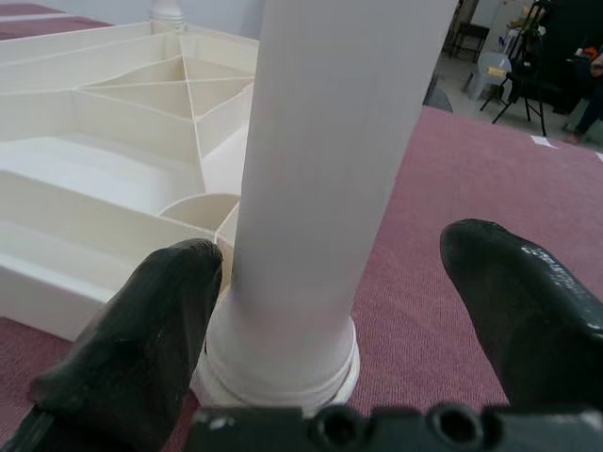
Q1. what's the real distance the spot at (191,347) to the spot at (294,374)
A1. The distance is about 40 millimeters.

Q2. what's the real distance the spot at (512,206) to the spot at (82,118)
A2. The distance is about 379 millimeters.

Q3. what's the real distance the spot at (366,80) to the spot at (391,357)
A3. The distance is about 144 millimeters.

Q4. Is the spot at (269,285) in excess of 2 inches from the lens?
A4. yep

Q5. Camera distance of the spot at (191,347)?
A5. 79 millimeters or so.

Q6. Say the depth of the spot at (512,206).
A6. That's 363 millimeters.

